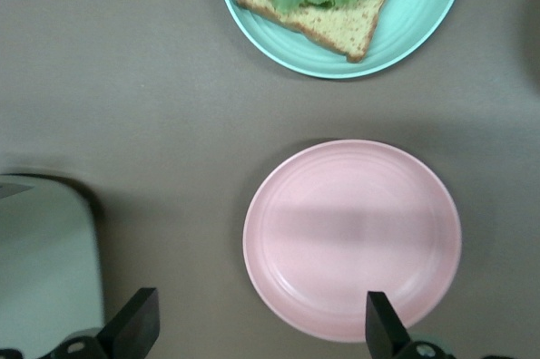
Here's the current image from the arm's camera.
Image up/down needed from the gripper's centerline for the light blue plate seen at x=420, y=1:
up
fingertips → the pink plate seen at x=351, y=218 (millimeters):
195
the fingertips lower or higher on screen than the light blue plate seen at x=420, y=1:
lower
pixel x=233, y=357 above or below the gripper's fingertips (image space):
below
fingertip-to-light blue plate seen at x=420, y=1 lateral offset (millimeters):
right: 123
